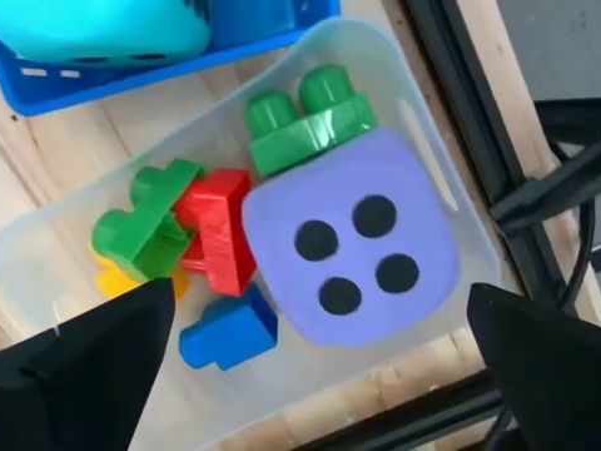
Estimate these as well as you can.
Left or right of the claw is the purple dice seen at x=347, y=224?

Going by the photo, right.

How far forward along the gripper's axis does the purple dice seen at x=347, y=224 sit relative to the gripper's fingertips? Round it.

That'd be 6 cm.

